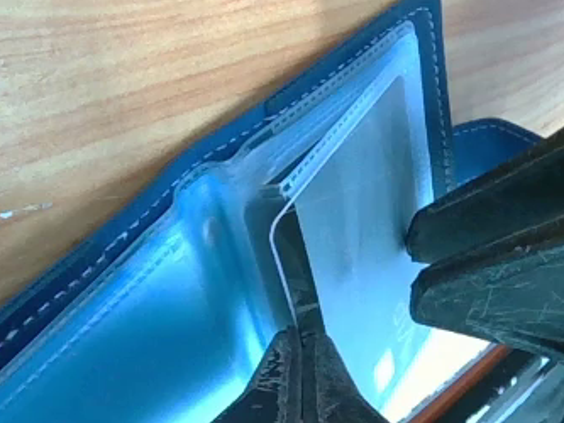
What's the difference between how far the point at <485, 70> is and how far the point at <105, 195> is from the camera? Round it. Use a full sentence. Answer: The point at <485, 70> sits deeper in the scene than the point at <105, 195>, by 0.08 m.
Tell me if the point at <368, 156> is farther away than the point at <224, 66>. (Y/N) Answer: Y
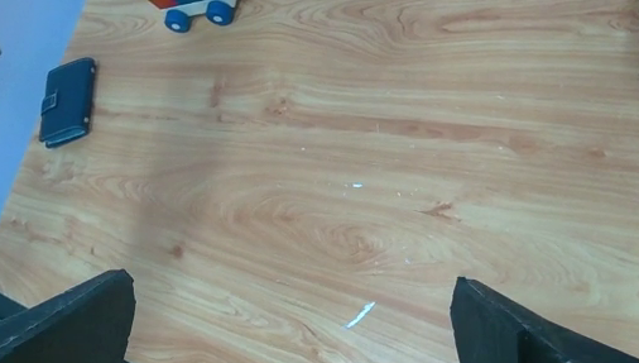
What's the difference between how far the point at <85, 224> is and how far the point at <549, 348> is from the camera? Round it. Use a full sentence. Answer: The point at <85, 224> sits deeper in the scene than the point at <549, 348>, by 0.53 m.
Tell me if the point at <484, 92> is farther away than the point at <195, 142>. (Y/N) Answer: N
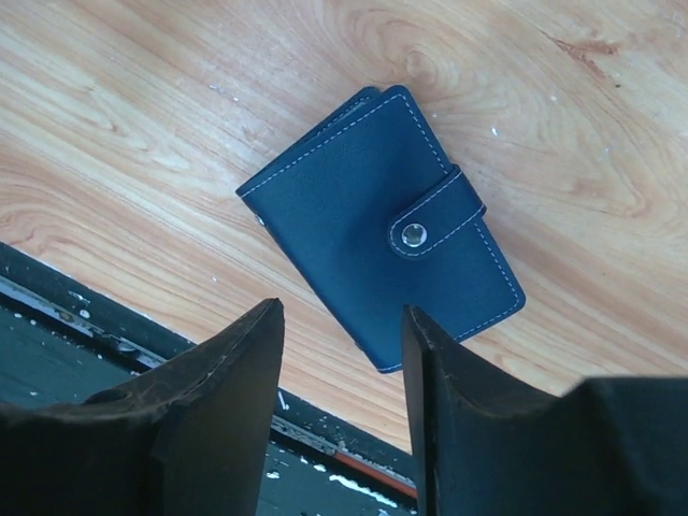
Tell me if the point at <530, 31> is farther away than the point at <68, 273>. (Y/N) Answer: N
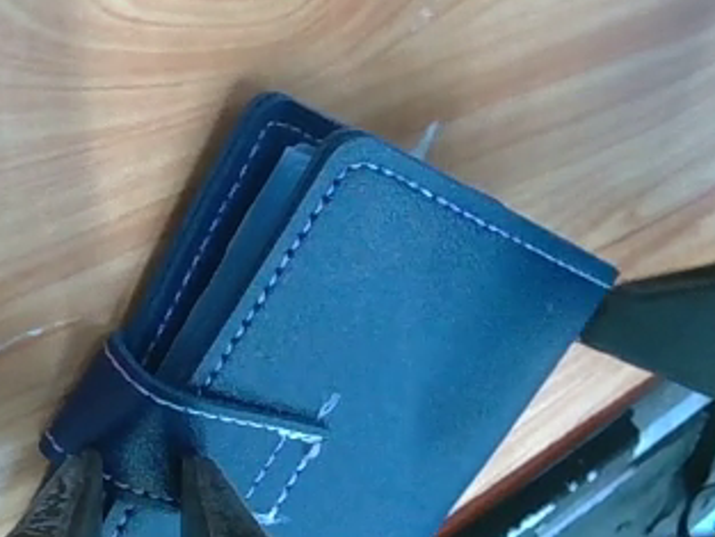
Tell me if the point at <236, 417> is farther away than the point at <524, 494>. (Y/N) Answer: N
